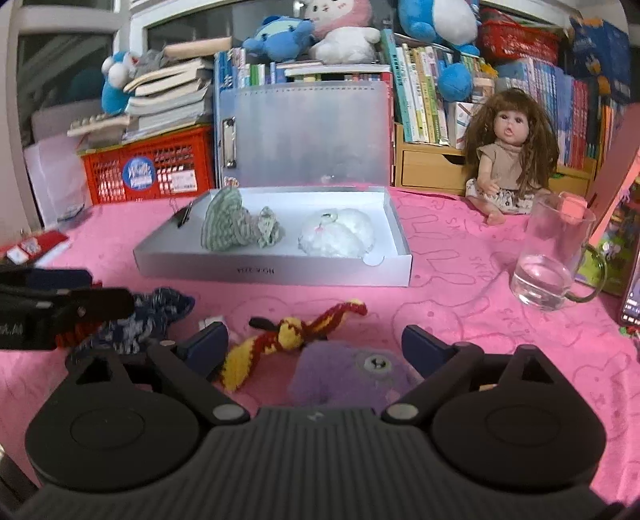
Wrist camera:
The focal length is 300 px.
[INFO] 3D dist the spot at 253,201 to the white shallow box seen at 272,274: 23.0cm
[INFO] 3D dist the white plush seen at 336,238 to the doll seen at 508,160: 36.8cm
[INFO] 3D dist the red-and-yellow knitted toy seen at 288,332 to the green checked pouch seen at 224,220: 17.9cm
[INFO] 3D dist the spot at 275,88 to the spot at 297,351: 47.7cm
[INFO] 3D dist the spot at 533,225 to the spot at 432,211: 21.3cm
[INFO] 3D dist the spot at 323,83 to the spot at 303,44: 15.0cm
[INFO] the spot at 432,211 observed depth: 44.1cm
[INFO] the green checked pouch seen at 224,220 range from camera: 32.8cm
